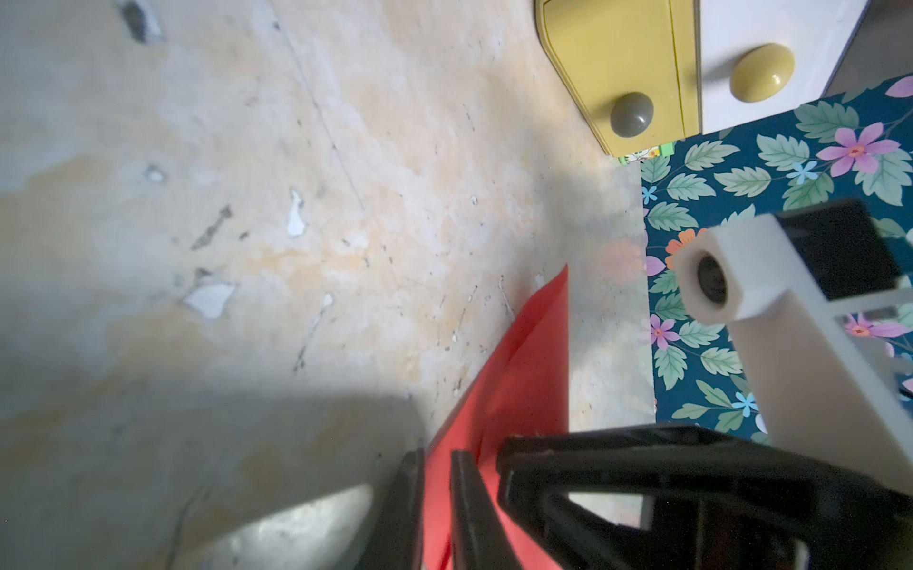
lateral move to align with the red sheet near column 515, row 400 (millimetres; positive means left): -30
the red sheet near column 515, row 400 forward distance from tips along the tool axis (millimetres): 37
